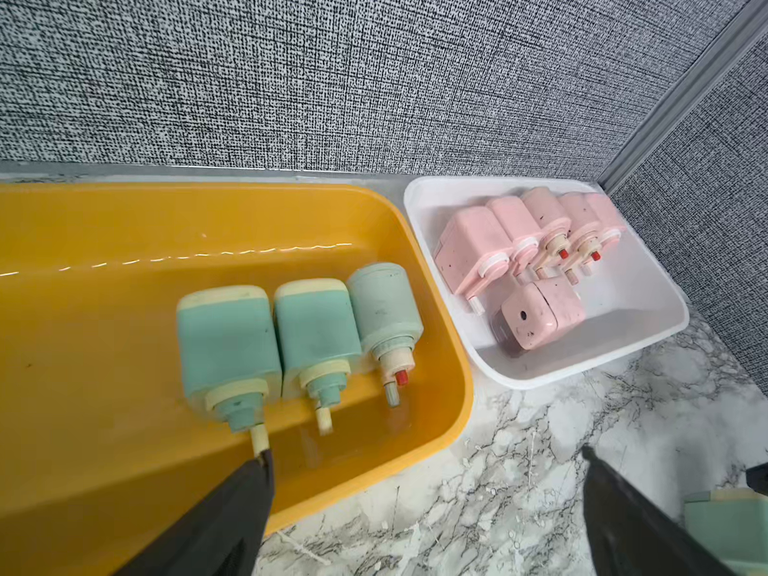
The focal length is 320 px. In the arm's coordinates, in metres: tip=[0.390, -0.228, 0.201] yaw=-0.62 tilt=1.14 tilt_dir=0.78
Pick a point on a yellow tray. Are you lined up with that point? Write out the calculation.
Yellow tray: pixel (80, 453)
Spot straight below the gripper: (331, 518)
Error right in the image ≈ -0.166 m
Error up in the image ≈ 0.030 m
Image right, in the arm's axes = (cos(yaw), sin(yaw)) = (cos(-0.62), sin(-0.62)) = (0.814, -0.581)
Image up, in the arm's axes = (-sin(yaw), cos(yaw)) = (0.581, 0.814)
Move = error right × image right + error up × image up = -0.166 × (0.814, -0.581) + 0.030 × (0.581, 0.814) = (-0.118, 0.121) m
Target = tip + move = (0.390, -0.228) + (-0.118, 0.121) = (0.272, -0.107) m
Length of the move = √((-0.118)² + 0.121²) = 0.169 m
Lined up (within 0.02 m)? 0.169 ≥ 0.02, so no
